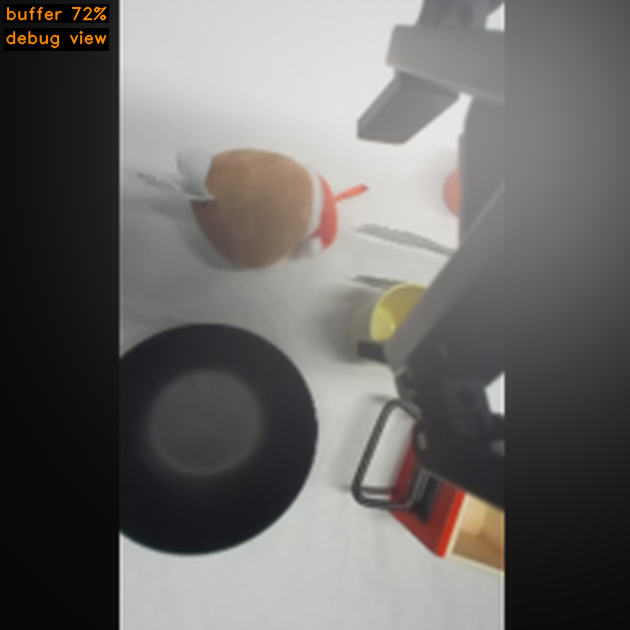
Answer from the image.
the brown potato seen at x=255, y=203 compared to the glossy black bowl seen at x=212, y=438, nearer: the brown potato
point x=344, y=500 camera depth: 372 mm
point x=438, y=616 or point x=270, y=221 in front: point x=270, y=221
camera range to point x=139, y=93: 338 mm
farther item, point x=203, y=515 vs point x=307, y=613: point x=307, y=613
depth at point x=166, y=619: 325 mm
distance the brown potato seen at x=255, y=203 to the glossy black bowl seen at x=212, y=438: 213 mm
